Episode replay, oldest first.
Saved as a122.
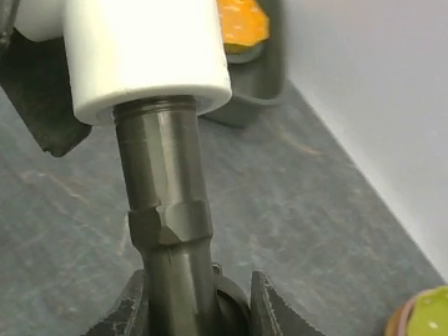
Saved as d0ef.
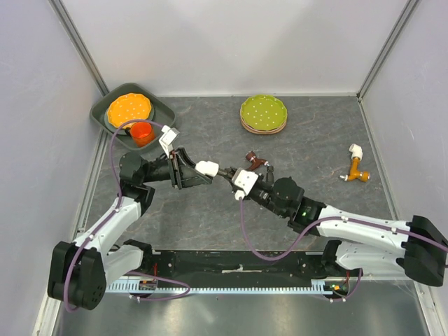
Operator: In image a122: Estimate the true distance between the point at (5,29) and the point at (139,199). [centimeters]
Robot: 4.7 cm
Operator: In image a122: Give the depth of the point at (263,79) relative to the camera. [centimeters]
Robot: 68.9 cm
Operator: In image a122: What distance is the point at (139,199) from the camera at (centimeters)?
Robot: 11.9 cm
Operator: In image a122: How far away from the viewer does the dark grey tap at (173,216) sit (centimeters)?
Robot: 11.6 cm
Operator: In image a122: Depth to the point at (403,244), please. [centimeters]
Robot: 64.4 cm
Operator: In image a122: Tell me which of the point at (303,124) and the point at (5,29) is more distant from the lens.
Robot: the point at (303,124)
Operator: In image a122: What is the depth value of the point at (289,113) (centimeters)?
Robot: 71.5 cm
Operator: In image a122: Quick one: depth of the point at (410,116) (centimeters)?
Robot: 67.6 cm
